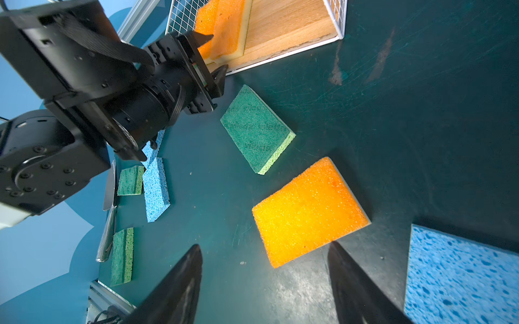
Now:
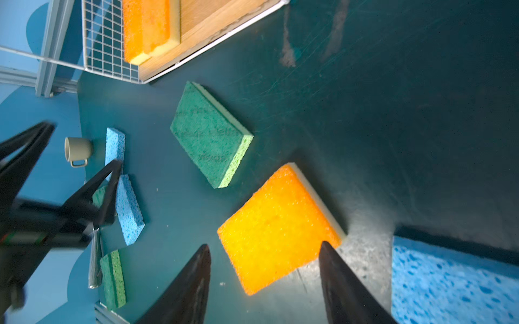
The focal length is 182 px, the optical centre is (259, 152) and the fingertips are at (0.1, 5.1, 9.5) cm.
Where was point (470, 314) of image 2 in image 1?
[473, 282]
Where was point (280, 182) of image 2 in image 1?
[319, 171]
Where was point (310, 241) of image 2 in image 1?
[341, 220]
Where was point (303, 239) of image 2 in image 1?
[334, 218]
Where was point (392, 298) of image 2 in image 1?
[408, 270]
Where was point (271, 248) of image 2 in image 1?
[303, 225]
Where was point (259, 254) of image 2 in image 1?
[291, 230]
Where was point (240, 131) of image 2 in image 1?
[287, 128]
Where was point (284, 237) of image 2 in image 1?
[317, 216]
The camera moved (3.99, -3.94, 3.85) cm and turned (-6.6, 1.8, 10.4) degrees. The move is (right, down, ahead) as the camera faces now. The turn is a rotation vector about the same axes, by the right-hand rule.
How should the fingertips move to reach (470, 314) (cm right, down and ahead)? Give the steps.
Match in image 1: (473, 282)
Lens distortion: small
Corrected for the turn = (473, 282) rotated by (6.6, -1.8, -10.4) degrees = (464, 214)
Disparity in y = 214 - 314 = -100 px
Pixels from centre = 214 - 152 = 62 px
Depth = (focal length · move down - pixels from centre · move ahead) / disparity = (182 · (-3.94) - 62 · 3.85) / (-100) = (-717.08 - 238.7) / (-100) = -955.78 / (-100) = 9.6 cm
Right of the camera ≈ 11.0 cm
Down from the camera ≈ 8.0 cm
Offset = (right, down, depth) - fingertips = (11.0, 8.0, 9.6) - (0.1, 5.1, 9.5) = (10.9, 2.9, 0.1) cm
Is that point where the fingertips would close? no
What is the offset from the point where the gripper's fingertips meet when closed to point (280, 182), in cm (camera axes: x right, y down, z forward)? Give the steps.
Match in image 1: (319, 171)
Lens distortion: small
Corrected for the turn = (319, 171) rotated by (6.6, -1.8, -10.4) degrees = (313, 140)
Disparity in y = 140 - 182 = -42 px
Pixels from centre = 140 - 152 = -12 px
Depth = (focal length · move down - pixels from centre · move ahead) / disparity = (182 · (-3.94) - (-12) · 3.85) / (-42) = (-717.08 - (-46.2)) / (-42) = -670.88 / (-42) = 16.0 cm
Right of the camera = (x - centre x) · depth / focal length = (280 - 259) · 16.0 / 182 = 1.8 cm
Down from the camera = (y - centre y) · depth / focal length = (182 - 152) · 16.0 / 182 = 2.6 cm
Offset = (right, down, depth) - fingertips = (1.8, 2.6, 16.0) - (0.1, 5.1, 9.5) = (1.7, -2.5, 6.5) cm
Is that point where the fingertips would close? no
